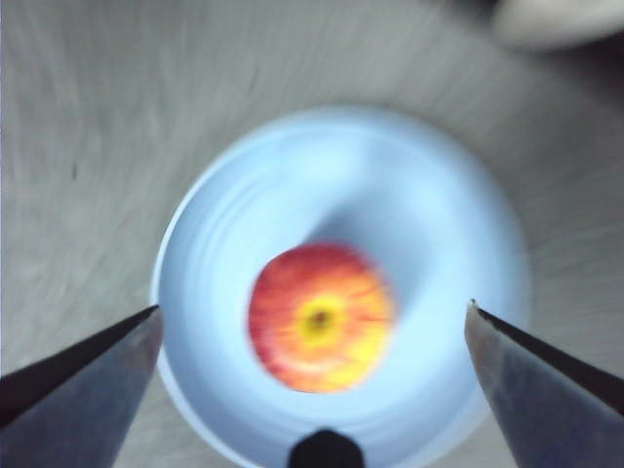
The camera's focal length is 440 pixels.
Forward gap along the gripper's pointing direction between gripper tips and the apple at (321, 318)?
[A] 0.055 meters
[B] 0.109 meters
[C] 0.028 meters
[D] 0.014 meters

[A] 0.055 meters

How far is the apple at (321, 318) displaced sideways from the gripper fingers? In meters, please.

0.001 meters to the right.

